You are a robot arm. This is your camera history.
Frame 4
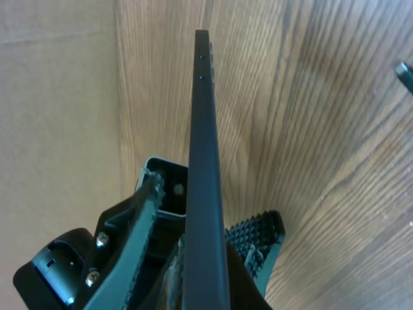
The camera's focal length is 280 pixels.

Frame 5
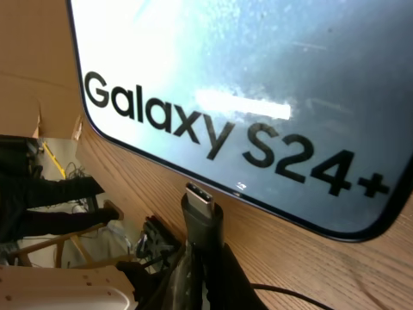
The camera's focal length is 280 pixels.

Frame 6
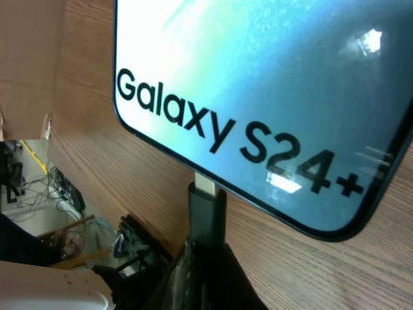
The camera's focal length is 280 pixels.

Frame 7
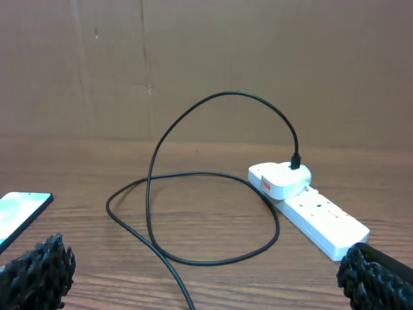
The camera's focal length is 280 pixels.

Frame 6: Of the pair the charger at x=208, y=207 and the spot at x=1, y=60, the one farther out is the spot at x=1, y=60.
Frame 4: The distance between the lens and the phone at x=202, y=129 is 97 mm.
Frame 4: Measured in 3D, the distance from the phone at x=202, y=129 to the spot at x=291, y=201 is 292 mm.
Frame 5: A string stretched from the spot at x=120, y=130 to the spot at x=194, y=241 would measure 41 mm.
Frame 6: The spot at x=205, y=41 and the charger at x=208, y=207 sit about 44 mm from each other.
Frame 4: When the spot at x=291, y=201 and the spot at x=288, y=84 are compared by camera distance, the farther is the spot at x=291, y=201.
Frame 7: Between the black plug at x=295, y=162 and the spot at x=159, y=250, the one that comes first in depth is the spot at x=159, y=250.
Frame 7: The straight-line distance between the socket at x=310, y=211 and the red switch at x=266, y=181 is 70 mm.
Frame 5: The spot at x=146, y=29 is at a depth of 52 mm.
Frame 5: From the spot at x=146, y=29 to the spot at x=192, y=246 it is 63 mm.
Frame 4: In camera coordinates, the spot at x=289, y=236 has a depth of 388 mm.
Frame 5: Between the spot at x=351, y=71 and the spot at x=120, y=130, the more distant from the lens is the spot at x=120, y=130.
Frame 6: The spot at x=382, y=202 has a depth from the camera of 284 mm.
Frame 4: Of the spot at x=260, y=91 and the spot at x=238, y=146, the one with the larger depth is the spot at x=238, y=146.
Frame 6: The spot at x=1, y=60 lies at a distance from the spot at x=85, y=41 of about 196 mm.
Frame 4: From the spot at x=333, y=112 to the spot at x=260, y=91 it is 83 mm.
